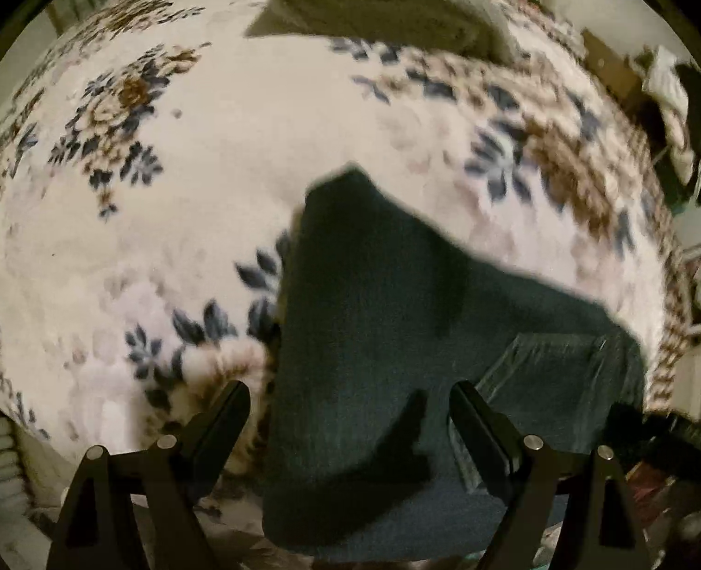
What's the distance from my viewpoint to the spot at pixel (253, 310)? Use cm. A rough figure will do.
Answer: approximately 17 cm
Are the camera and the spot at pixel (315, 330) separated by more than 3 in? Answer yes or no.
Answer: yes
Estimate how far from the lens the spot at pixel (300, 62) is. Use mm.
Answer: approximately 190 mm
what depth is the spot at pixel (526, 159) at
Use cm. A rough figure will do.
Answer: approximately 19 cm
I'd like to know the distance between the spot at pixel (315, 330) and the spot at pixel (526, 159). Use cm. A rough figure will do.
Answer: approximately 22 cm
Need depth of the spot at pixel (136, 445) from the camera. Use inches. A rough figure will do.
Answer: approximately 6 in
